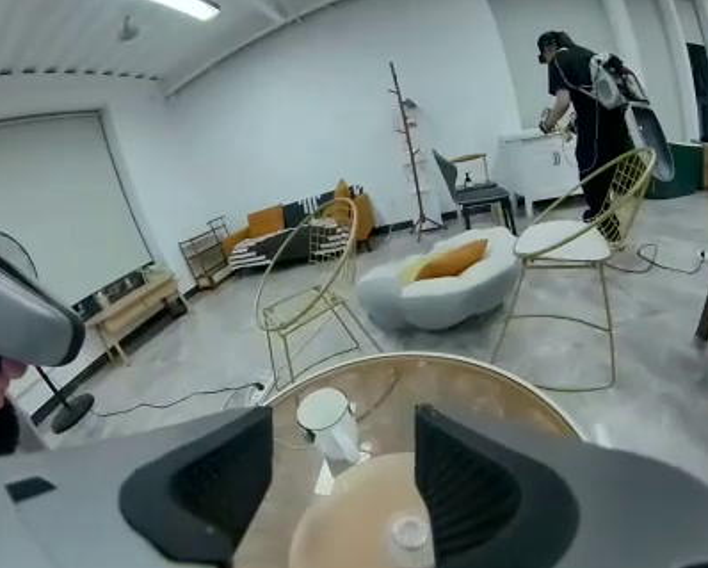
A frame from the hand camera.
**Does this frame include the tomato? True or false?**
False

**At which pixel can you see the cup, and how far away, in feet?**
(324, 412), 1 ft

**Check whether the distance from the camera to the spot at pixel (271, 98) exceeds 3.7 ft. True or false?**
True

